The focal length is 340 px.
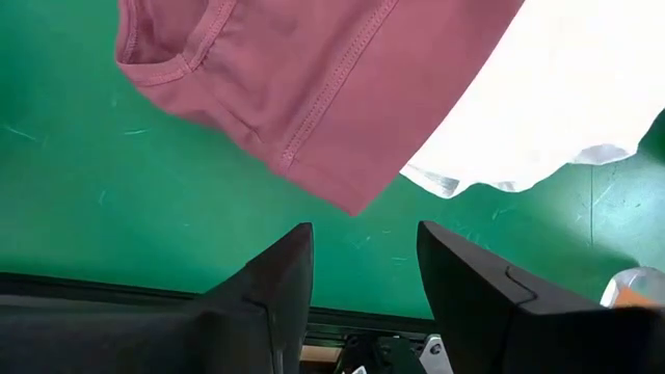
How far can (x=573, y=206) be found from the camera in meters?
0.268

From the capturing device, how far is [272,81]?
13.7 centimetres

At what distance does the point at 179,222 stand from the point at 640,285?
38.8 cm

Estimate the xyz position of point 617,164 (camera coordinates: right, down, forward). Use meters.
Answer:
(0.225, -0.019, 0.263)

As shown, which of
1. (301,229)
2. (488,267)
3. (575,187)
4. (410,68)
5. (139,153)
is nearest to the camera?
(488,267)

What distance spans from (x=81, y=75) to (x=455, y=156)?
183mm

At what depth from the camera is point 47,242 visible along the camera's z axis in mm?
181

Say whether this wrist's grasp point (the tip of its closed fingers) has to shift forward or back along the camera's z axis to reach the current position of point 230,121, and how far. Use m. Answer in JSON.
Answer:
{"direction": "forward", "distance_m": 0.034}

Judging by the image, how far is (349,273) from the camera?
0.779 feet

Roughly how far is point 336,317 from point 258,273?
0.189 meters

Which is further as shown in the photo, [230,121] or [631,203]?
[631,203]

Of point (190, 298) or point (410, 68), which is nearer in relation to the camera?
point (410, 68)

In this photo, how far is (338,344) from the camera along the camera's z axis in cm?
24.2

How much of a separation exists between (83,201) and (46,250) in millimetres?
37

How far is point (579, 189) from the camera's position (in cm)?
26.3

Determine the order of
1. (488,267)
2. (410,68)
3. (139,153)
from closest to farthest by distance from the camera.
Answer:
(488,267) → (410,68) → (139,153)

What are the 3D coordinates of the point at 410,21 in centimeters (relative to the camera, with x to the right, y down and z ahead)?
(3.0, -6.4, 12.9)

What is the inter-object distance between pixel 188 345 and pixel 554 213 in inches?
11.82

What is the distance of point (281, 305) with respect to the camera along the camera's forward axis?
0.071m

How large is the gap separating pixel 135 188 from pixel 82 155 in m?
0.029

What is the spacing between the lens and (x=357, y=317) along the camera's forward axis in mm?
250

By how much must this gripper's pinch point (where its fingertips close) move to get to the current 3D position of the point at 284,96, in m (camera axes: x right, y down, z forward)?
(-0.031, -0.056, 0.029)

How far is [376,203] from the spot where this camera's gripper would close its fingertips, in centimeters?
11.5

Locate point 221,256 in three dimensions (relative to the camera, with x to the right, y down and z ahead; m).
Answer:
(-0.069, 0.042, 0.209)

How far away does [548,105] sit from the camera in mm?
151

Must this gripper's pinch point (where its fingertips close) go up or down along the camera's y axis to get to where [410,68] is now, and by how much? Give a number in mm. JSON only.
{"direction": "up", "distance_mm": 67}

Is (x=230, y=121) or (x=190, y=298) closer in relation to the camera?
(x=230, y=121)
